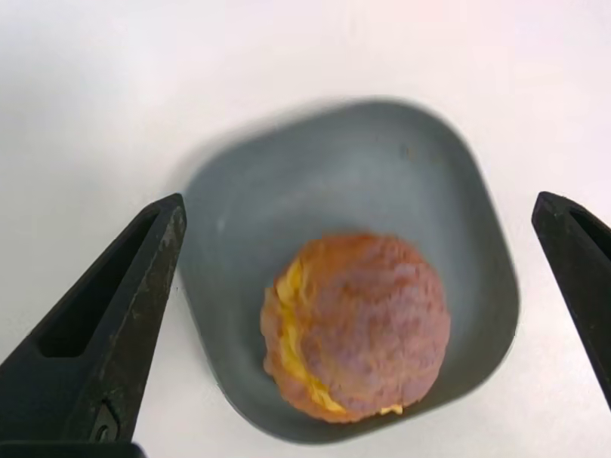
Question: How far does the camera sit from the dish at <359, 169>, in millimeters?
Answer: 229 mm

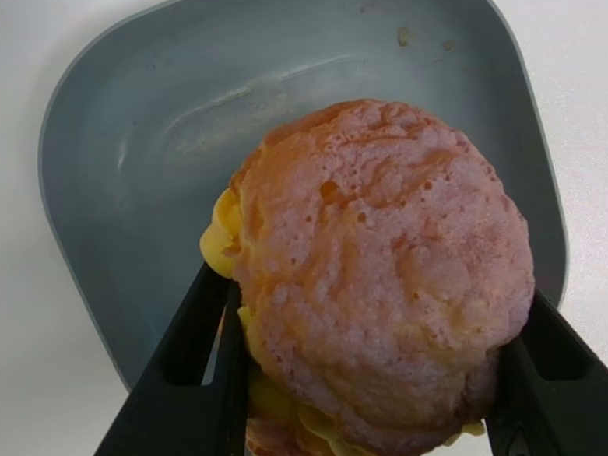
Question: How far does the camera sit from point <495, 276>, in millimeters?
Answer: 89 mm

